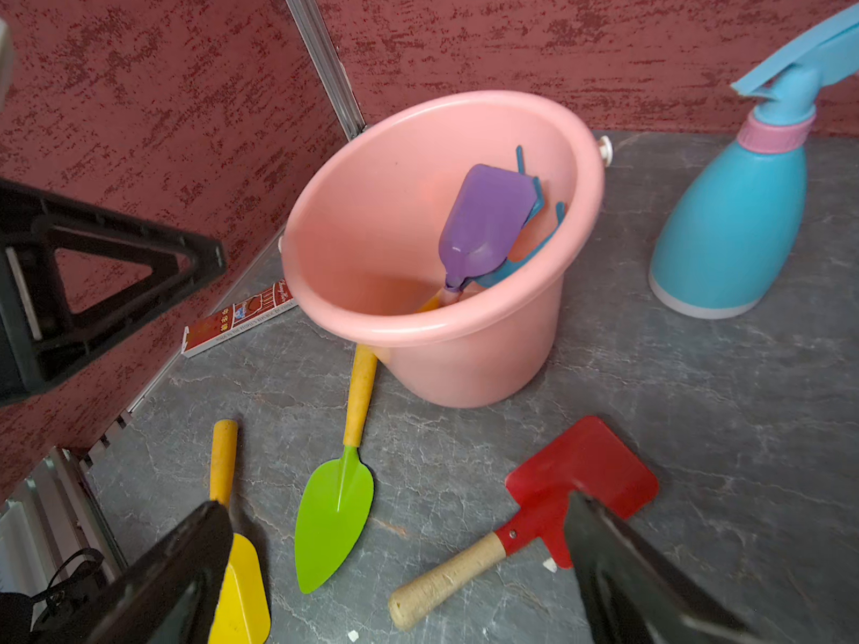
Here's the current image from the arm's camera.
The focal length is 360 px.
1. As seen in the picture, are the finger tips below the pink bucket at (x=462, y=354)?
Yes.
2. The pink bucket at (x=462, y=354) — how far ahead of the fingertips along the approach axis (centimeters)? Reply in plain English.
Along the gripper's pointing direction, the pink bucket at (x=462, y=354) lies ahead of the fingertips by 13.8 cm.
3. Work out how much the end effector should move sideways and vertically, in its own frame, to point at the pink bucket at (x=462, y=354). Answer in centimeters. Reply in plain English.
The alignment correction needed for the pink bucket at (x=462, y=354) in the tool frame is 4.3 cm right and 3.8 cm down.
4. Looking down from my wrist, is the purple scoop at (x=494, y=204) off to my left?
No
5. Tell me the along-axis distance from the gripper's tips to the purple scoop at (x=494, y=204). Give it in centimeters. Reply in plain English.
Along the tool axis, the purple scoop at (x=494, y=204) sits beyond the tool tip by 23.8 cm.
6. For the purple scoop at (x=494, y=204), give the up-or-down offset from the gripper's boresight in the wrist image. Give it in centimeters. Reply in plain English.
In the tool frame, the up-or-down offset from the tool line to the purple scoop at (x=494, y=204) is 3.2 cm up.
